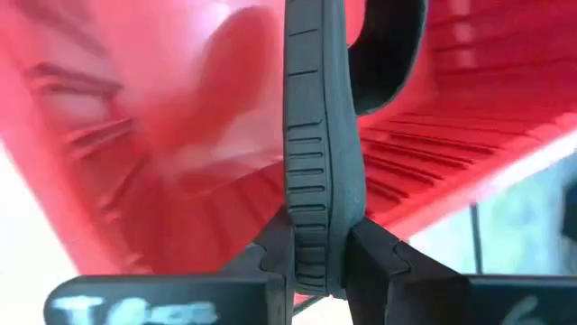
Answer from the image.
(1) How far is pixel (32, 245) from where the picture was taken? Reply in plain English.
Solution: 27.7 cm, roughly.
(2) How far is pixel (509, 181) from where the picture was taken? Reply in plain English.
Solution: 22.3 cm, roughly.
(3) How far is pixel (517, 40) from where the picture was taken? Reply in plain English.
Solution: 31.7 cm, roughly.
(4) How far is pixel (452, 237) from where the picture was taken? Reply in plain English.
Solution: 49.7 cm, roughly.
(5) How far is pixel (453, 286) from where the picture was taken? Reply in plain English.
Solution: 4.0 cm, roughly.
(6) How far is pixel (288, 267) from where the picture was taken? Reply in plain English.
Solution: 6.2 cm, roughly.
(7) Pixel (32, 245) to pixel (453, 286), how far? Reply in plain English.
Solution: About 36.4 cm.
